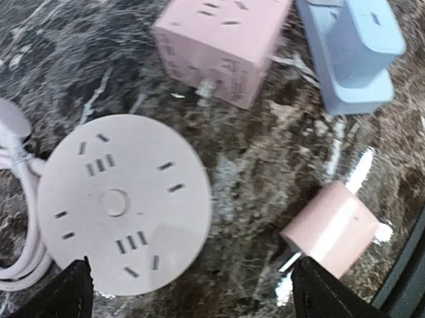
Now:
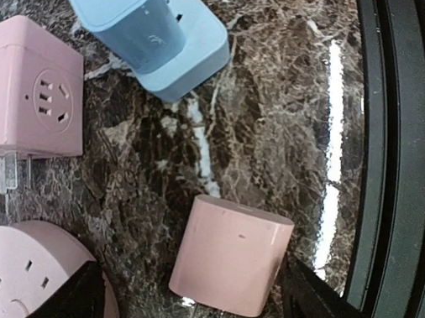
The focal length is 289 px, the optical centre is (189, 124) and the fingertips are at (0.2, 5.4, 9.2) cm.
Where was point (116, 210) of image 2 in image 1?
[251, 164]
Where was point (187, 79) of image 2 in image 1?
[359, 106]
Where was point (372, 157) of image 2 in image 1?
[422, 218]
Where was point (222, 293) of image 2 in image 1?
[325, 255]
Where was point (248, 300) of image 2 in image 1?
[338, 267]
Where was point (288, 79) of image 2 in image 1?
[398, 143]
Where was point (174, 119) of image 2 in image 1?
[325, 126]
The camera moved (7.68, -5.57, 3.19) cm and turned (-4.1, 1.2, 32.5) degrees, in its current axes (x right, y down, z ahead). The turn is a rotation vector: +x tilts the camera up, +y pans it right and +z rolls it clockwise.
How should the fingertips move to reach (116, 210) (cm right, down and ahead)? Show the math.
Match in image 1: (251, 164)
Lens distortion: small
Without the rotation = (251, 164) rotated by (4.1, -1.2, -32.5) degrees = (251, 107)
Shift in x = 251 − 116 = 135 px
Pixels from centre = 251 − 189 = 62 px
Depth = (focal length × move right − pixels from centre × move ahead) ÷ shift = (289 × 7.68 − 62 × 3.19) ÷ 135 = (2219.52 − 197.78) ÷ 135 = 2021.74 ÷ 135 = 15.0 cm
Right of the camera ≈ -4.0 cm
Down from the camera ≈ 4.7 cm
From the fingertips = (right, down, depth) − fingertips = (-4.0, 4.7, 15.0) − (0.2, 5.4, 9.2) = (-4.2, -0.7, 5.8) cm
Between the fingers? no
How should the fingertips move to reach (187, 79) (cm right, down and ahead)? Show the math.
Match in image 1: (359, 106)
Lens distortion: too large to triangulate
Depth ≈ 12.5 cm
Right of the camera = (x − centre x) × depth ÷ focal length = (187 − 189) × 12.5 ÷ 289 = -0.1 cm
Down from the camera = (y − centre y) × depth ÷ focal length = (79 − 124) × 12.5 ÷ 289 = -1.9 cm
From the fingertips = (right, down, depth) − fingertips = (-0.1, -1.9, 12.5) − (0.2, 5.4, 9.2) = (-0.3, -7.3, 3.3) cm
Between the fingers? no
